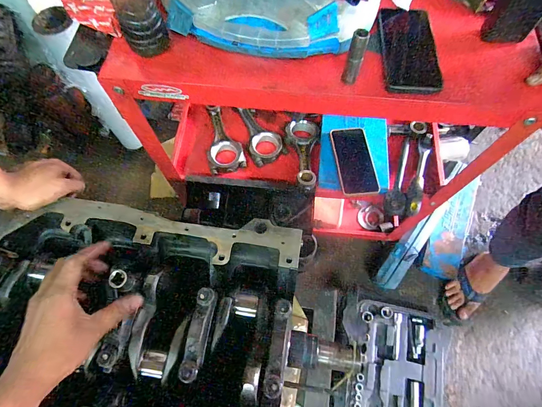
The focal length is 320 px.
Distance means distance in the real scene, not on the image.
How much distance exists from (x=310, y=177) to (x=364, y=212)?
1.438 feet

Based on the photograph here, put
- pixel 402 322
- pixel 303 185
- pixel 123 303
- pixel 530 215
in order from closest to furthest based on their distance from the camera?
pixel 123 303 → pixel 303 185 → pixel 530 215 → pixel 402 322

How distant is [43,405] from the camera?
33.5cm

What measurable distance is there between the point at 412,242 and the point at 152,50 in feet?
2.867

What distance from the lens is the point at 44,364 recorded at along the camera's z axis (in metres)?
0.301

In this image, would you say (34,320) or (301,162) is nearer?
(34,320)

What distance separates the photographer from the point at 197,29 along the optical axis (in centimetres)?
44.6

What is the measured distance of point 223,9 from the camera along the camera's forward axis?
0.444 meters

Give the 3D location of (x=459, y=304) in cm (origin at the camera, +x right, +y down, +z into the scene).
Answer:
(58.5, 31.5, 99.1)

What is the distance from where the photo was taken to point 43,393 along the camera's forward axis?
298 mm

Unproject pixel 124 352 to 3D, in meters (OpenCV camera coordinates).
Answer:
(-0.182, 0.184, 0.394)

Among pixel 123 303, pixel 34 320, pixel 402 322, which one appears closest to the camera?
pixel 34 320

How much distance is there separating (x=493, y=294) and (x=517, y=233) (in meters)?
0.229

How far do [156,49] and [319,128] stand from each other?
1.372 feet

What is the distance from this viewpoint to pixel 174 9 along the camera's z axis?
0.436 metres

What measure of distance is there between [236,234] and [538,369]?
108.7 cm

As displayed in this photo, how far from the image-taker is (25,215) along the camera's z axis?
46.4 cm

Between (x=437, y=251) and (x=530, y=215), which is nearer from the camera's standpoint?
(x=530, y=215)

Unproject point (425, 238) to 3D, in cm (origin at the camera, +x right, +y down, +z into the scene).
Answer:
(49.0, 10.9, 101.0)

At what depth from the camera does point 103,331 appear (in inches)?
13.46

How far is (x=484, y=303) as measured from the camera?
0.985 metres

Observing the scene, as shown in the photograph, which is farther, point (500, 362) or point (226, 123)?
point (500, 362)

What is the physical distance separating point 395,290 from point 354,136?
1.721 ft
